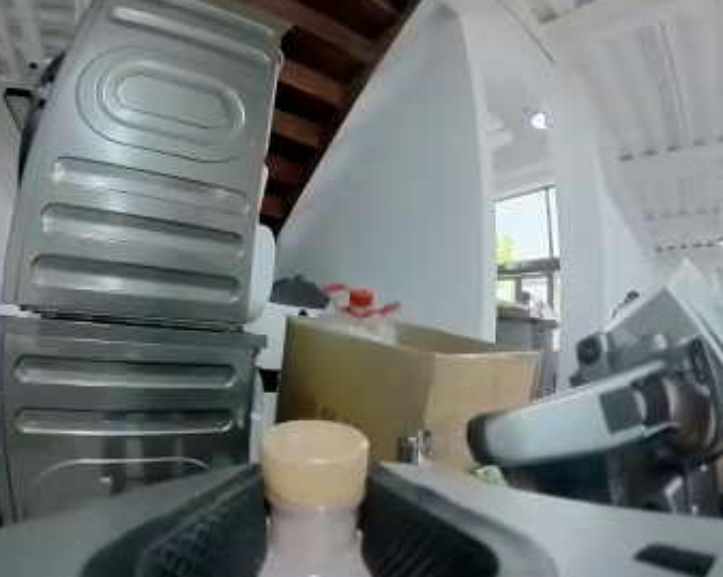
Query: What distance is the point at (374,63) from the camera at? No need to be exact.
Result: approximately 153cm
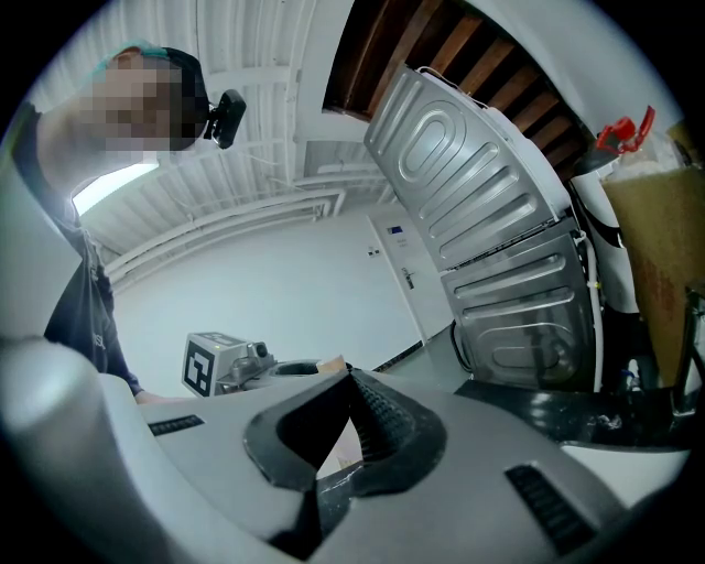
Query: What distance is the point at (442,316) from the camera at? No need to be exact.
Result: approximately 237cm
